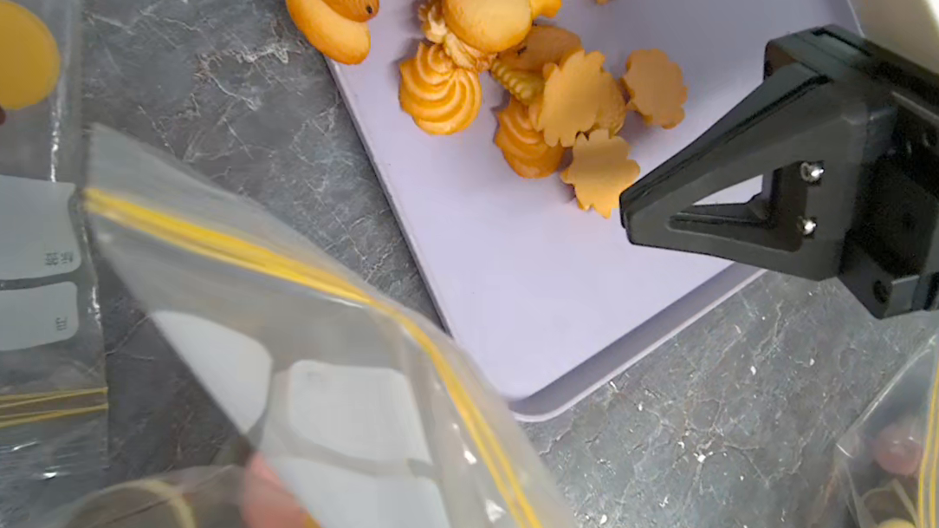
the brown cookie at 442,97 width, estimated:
40 mm.
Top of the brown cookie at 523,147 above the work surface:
16 mm.
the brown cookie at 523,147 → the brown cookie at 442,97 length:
46 mm.
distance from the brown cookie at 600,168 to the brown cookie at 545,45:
62 mm.
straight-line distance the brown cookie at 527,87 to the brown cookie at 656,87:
89 mm.
